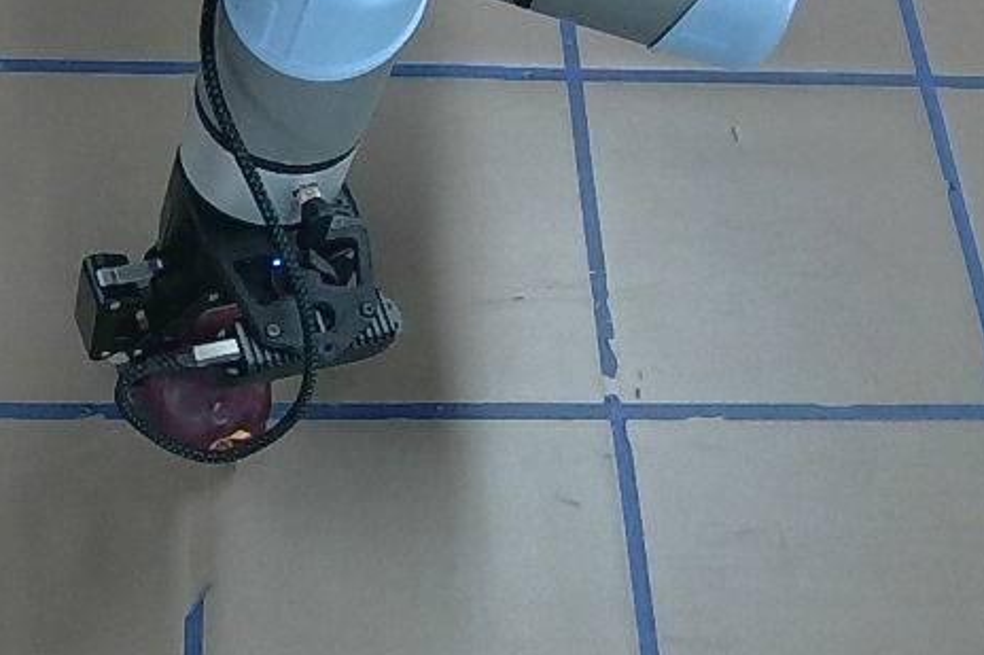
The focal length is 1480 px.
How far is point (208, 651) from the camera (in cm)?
78.3
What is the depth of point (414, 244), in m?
0.91
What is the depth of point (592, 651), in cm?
79.6
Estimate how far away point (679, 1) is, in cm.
60.8
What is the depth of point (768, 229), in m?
0.93
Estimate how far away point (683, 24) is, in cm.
61.4
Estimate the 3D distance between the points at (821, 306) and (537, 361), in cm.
18.3
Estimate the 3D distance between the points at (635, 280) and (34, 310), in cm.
36.5
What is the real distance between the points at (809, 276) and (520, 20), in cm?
25.2
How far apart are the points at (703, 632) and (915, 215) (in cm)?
31.4
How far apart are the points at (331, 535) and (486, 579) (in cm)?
8.8
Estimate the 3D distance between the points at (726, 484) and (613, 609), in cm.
10.2
